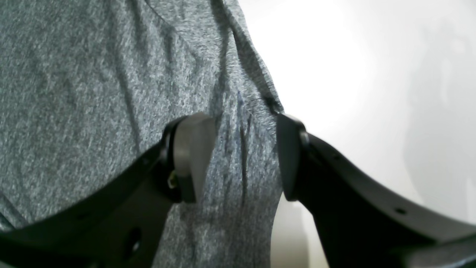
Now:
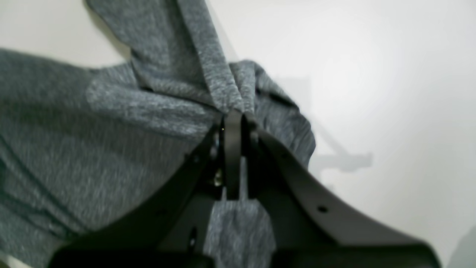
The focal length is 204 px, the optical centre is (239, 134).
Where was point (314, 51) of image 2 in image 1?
[282, 16]
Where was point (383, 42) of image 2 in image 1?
[347, 11]
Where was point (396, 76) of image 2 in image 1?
[360, 43]
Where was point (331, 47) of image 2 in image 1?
[298, 13]
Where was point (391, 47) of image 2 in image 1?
[353, 16]
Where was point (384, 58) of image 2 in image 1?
[348, 26]
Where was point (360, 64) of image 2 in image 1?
[326, 30]
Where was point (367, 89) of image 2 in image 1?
[334, 54]
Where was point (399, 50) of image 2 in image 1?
[361, 19]
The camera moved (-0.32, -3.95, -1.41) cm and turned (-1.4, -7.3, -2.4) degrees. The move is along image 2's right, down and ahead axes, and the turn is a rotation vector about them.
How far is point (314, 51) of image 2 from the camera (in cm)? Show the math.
In image 1: (282, 16)
Lens distortion: small
Without the rotation = (282, 16) rotated by (1.4, 7.3, 2.4) degrees = (316, 7)
Parallax in y = 7 - 51 = -44 px
Pixels from centre = 7 - 134 = -127 px
Depth = (focal length * move down - pixels from centre * move ahead) / parallax = (204 * (-3.95) - (-127) * (-1.41)) / (-44) = (-805.8 - 179.07) / (-44) = -984.87 / (-44) = 22.4 cm
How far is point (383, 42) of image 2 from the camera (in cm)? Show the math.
In image 1: (347, 11)
Lens distortion: small
Without the rotation = (347, 11) rotated by (1.4, 7.3, 2.4) degrees = (391, -1)
Parallax in y = -1 - 42 = -43 px
Pixels from centre = -1 - 134 = -135 px
Depth = (focal length * move down - pixels from centre * move ahead) / parallax = (204 * (-3.95) - (-135) * (-1.41)) / (-43) = (-805.8 - 190.35) / (-43) = -996.15 / (-43) = 23.2 cm
